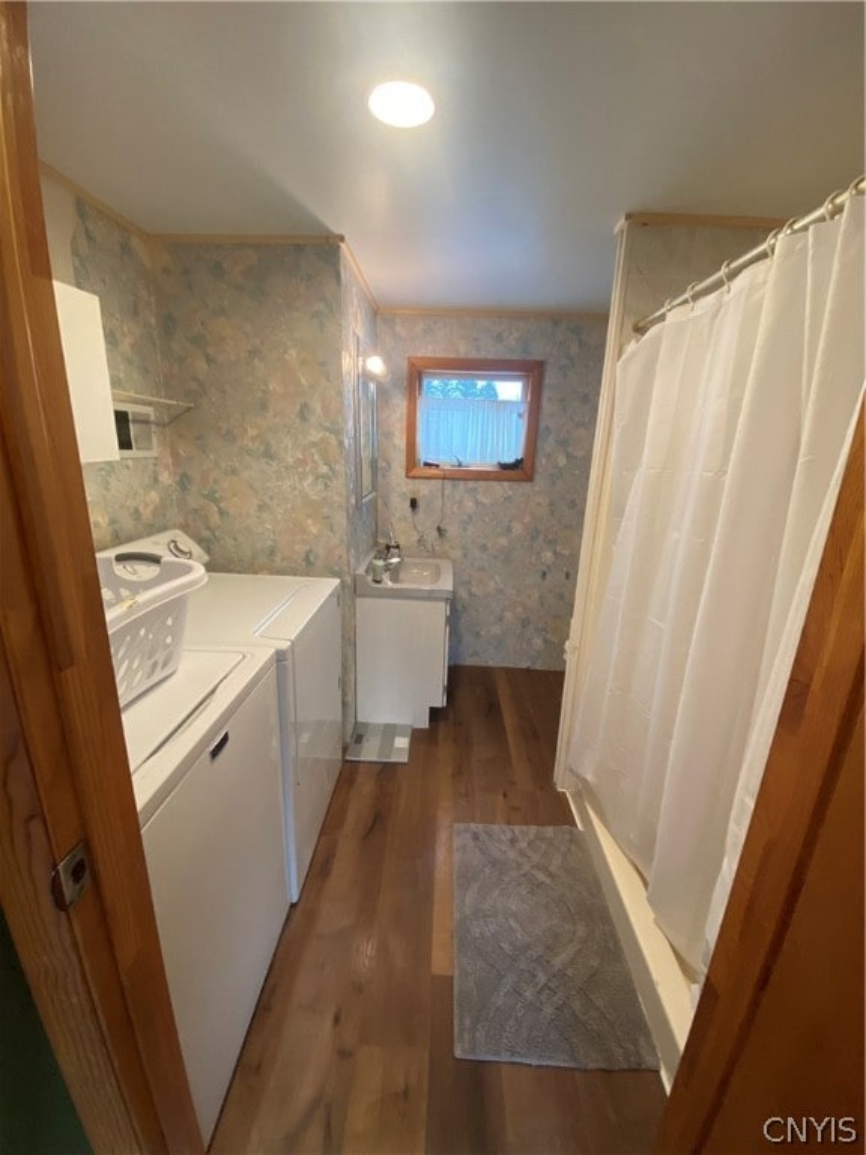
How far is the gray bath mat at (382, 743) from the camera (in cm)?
246.1
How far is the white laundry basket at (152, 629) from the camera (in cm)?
99.7
